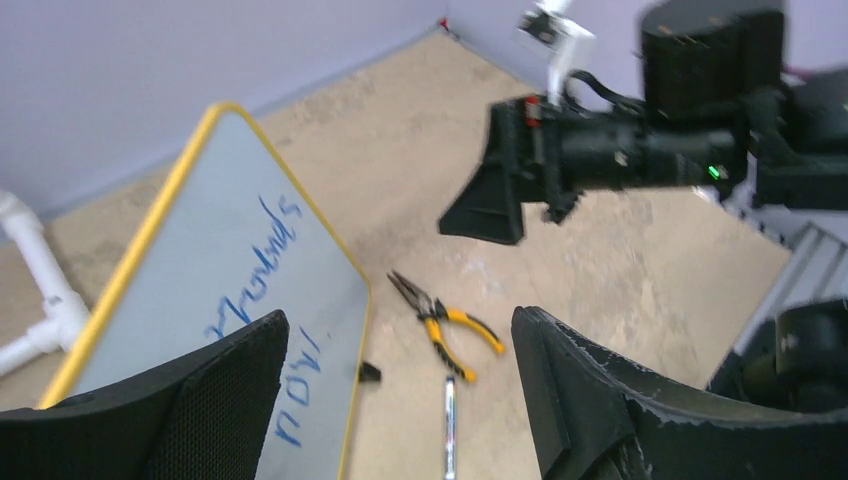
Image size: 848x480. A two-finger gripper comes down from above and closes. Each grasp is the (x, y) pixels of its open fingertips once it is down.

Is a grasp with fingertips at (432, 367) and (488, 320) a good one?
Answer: Yes

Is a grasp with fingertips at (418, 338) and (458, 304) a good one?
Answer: Yes

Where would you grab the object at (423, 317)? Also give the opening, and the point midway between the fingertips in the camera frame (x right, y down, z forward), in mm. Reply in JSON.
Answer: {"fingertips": [[417, 333], [450, 303]], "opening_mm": 55, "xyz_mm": [4, 86, 501]}

